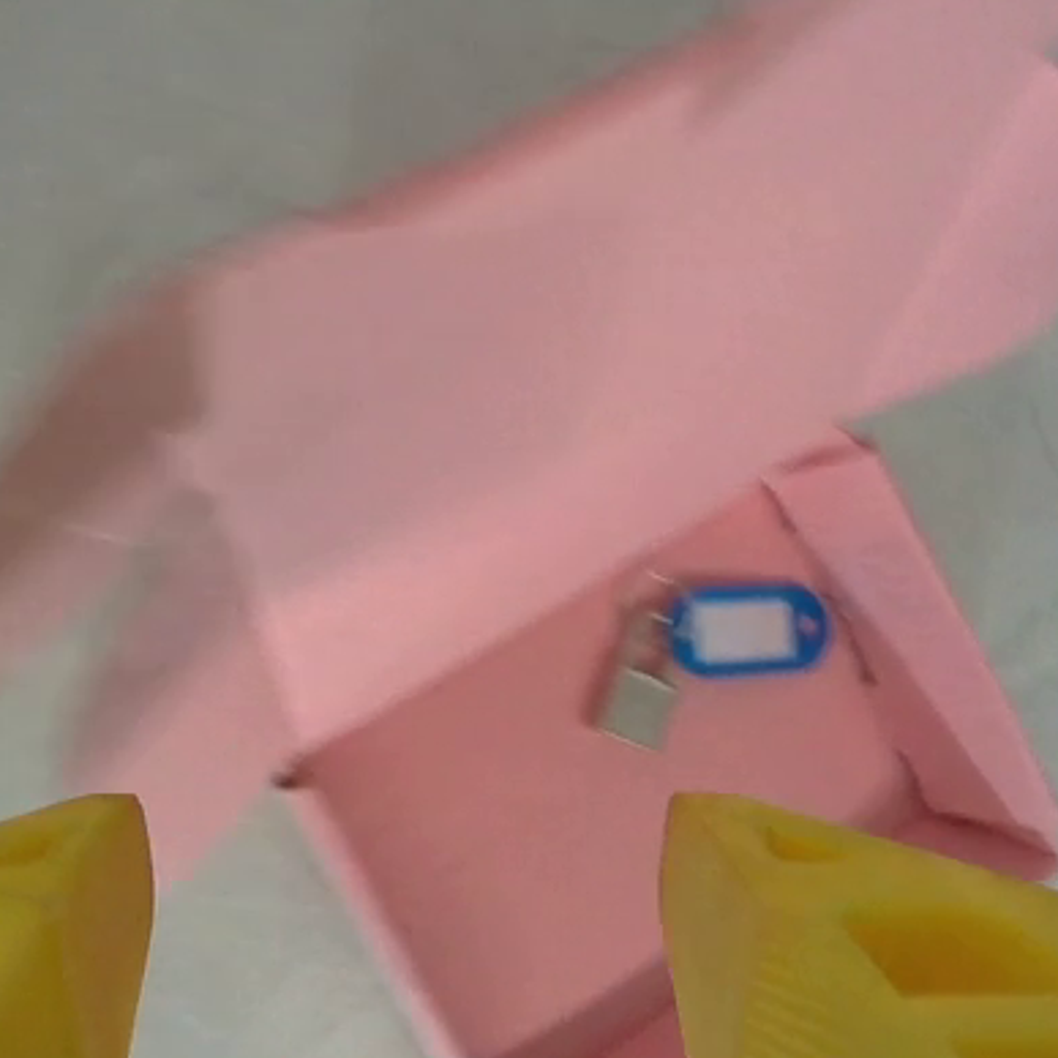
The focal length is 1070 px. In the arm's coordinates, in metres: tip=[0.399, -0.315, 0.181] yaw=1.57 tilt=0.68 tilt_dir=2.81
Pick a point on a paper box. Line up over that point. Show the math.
Paper box: at (402, 437)
Going straight down, the gripper lands at: (260, 750)
Gap right in the picture ≈ 0.010 m
Gap up in the picture ≈ 0.045 m
Picture right, in the arm's axes = (cos(yaw), sin(yaw)) = (cos(1.57), sin(1.57)) = (0.001, 1.000)
Picture up, in the arm's axes = (-sin(yaw), cos(yaw)) = (-1.000, 0.001)
Move = gap right × picture right + gap up × picture up = 0.010 × (0.001, 1.000) + 0.045 × (-1.000, 0.001) = (-0.045, 0.010) m
Goal = tip + move = (0.399, -0.315) + (-0.045, 0.010) = (0.354, -0.305) m
Length of the move = √((-0.045)² + 0.010²) = 0.046 m
Already lined up (within 0.02 m)? 0.046 ≥ 0.02, so no
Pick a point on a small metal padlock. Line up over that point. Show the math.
Small metal padlock: at (639, 702)
Going straight down, the gripper lands at: (260, 750)
Gap right in the picture ≈ 0.101 m
Gap up in the picture ≈ 0.003 m
Picture right, in the arm's axes = (cos(yaw), sin(yaw)) = (cos(1.57), sin(1.57)) = (0.001, 1.000)
Picture up, in the arm's axes = (-sin(yaw), cos(yaw)) = (-1.000, 0.001)
Move = gap right × picture right + gap up × picture up = 0.101 × (0.001, 1.000) + 0.003 × (-1.000, 0.001) = (-0.003, 0.101) m
Goal = tip + move = (0.399, -0.315) + (-0.003, 0.101) = (0.396, -0.214) m
Length of the move = √((-0.003)² + 0.101²) = 0.101 m
Already lined up (within 0.02 m)? 0.101 ≥ 0.02, so no
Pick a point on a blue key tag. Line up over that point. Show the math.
Blue key tag: at (753, 628)
Going straight down, the gripper lands at: (260, 750)
Gap right in the picture ≈ 0.132 m
Gap up in the picture ≈ 0.021 m
Picture right, in the arm's axes = (cos(yaw), sin(yaw)) = (cos(1.57), sin(1.57)) = (0.001, 1.000)
Picture up, in the arm's axes = (-sin(yaw), cos(yaw)) = (-1.000, 0.001)
Move = gap right × picture right + gap up × picture up = 0.132 × (0.001, 1.000) + 0.021 × (-1.000, 0.001) = (-0.021, 0.132) m
Goal = tip + move = (0.399, -0.315) + (-0.021, 0.132) = (0.378, -0.183) m
Length of the move = √((-0.021)² + 0.132²) = 0.134 m
Already lined up (within 0.02 m)? 0.134 ≥ 0.02, so no
